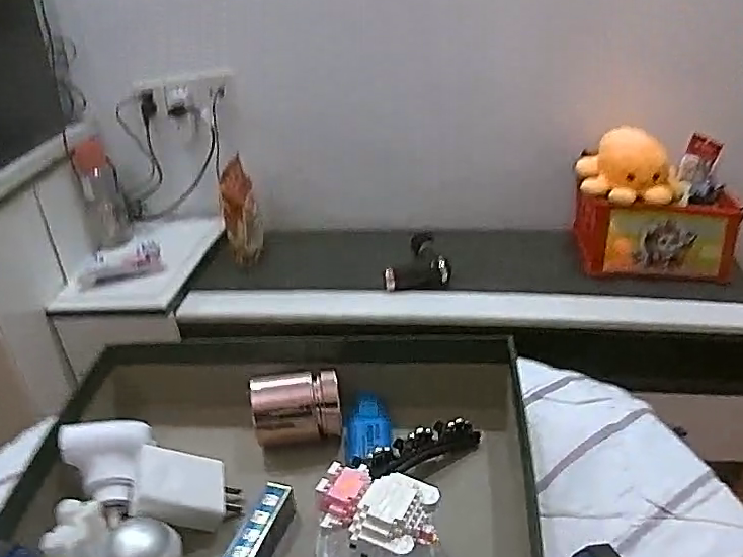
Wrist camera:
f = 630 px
Input: Sliding the dark-rimmed tray located at (533, 490) straight sideways out of the frame, which way is the longer trip, left or right?
Output: left
Input: Splitting the image down the middle, would the left piece hold more or less of the white adapter than the right piece?
Output: more
Input: Suppose the picture is rotated 270 degrees counterclockwise. Is the blue box located at (250, 556) then in the top or bottom half?
Output: top
